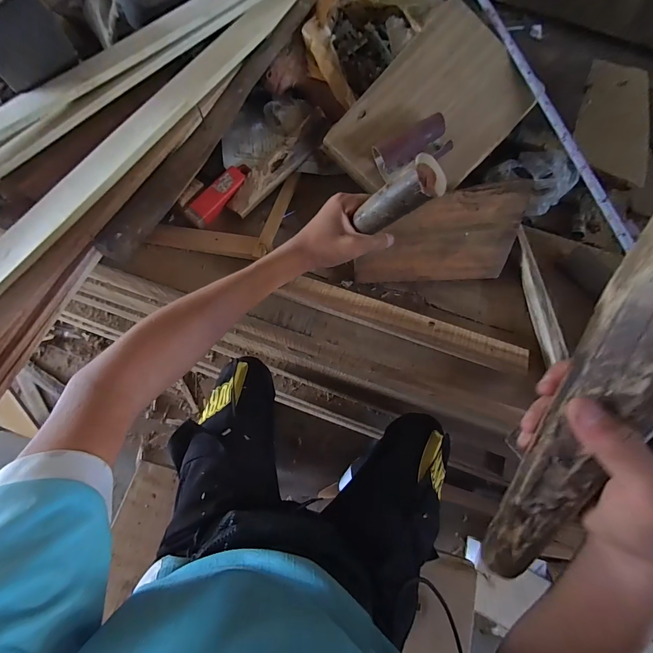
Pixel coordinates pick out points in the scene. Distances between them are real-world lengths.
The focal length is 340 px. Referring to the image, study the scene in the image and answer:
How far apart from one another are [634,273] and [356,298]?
1.083 feet

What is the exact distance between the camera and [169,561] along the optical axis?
39.3 cm

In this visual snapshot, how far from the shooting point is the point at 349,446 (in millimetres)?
1017

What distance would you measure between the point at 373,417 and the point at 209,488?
42.9 cm

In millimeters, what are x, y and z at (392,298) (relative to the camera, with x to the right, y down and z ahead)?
(95, -41, 486)

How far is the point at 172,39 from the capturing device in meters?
0.478

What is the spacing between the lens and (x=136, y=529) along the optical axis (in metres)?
0.512

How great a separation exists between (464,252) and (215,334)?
0.362 m

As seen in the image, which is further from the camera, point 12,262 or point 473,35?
point 473,35

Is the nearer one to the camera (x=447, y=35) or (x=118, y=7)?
(x=447, y=35)

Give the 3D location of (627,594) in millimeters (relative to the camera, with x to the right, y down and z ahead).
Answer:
(160, 142, 180)

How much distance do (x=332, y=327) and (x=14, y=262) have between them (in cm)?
38.4

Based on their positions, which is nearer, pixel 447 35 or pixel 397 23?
pixel 447 35

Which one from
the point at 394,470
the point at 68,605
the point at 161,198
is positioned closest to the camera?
the point at 68,605

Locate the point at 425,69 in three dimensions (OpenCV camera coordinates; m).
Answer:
(0.141, -0.365, 0.481)

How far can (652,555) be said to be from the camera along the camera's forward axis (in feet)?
0.534

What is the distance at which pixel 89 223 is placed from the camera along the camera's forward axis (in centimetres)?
42.6

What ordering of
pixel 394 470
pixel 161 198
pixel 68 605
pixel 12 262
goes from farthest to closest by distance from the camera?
pixel 394 470 → pixel 161 198 → pixel 12 262 → pixel 68 605

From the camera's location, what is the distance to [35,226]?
406 mm

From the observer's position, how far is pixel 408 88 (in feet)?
1.582

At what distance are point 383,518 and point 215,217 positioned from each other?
1.672ft

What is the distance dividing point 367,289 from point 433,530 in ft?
1.219

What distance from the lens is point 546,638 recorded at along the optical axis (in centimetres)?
22.8
